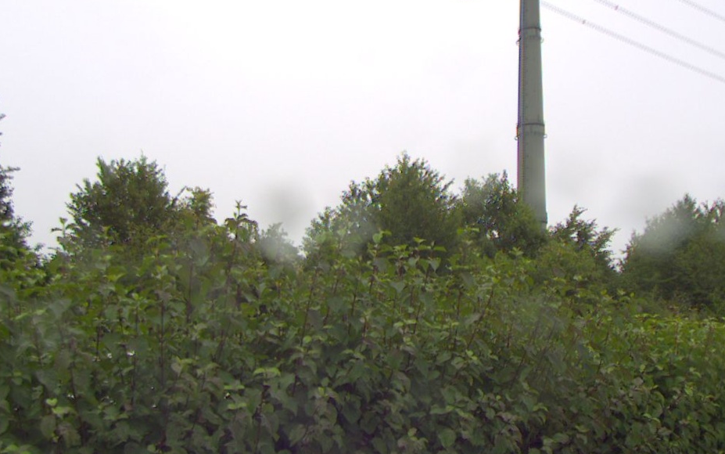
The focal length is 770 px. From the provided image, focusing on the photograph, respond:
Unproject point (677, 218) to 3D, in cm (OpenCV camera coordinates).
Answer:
(1941, -36, 4948)

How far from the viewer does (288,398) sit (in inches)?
102

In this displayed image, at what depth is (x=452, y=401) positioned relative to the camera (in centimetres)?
288

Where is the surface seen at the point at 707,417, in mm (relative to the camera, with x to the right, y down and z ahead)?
(1646, 882, 3730)

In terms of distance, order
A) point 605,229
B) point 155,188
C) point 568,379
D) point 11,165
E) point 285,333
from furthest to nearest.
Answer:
1. point 605,229
2. point 155,188
3. point 11,165
4. point 568,379
5. point 285,333

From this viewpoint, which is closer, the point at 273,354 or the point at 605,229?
the point at 273,354

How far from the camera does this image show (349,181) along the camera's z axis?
39.6 m

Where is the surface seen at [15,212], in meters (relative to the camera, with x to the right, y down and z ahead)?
(-12.59, -0.50, 27.36)

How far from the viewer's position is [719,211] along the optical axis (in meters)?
43.1

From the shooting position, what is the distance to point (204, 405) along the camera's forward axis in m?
2.83

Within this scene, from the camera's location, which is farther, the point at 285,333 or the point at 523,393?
the point at 523,393

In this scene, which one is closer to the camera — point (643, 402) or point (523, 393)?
point (523, 393)

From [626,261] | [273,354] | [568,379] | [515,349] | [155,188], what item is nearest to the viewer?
[273,354]

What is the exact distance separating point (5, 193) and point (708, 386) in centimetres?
2919

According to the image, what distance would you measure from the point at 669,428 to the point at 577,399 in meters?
0.49

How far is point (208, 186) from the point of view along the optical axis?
33.4 meters

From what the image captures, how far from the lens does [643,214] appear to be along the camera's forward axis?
165 feet

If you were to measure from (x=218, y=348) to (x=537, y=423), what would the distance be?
1.40 metres

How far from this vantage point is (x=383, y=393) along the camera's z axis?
273 centimetres

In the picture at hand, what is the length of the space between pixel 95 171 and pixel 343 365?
31475mm

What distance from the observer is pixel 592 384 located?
130 inches

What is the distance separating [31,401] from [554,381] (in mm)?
2069

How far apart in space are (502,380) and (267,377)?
1142mm
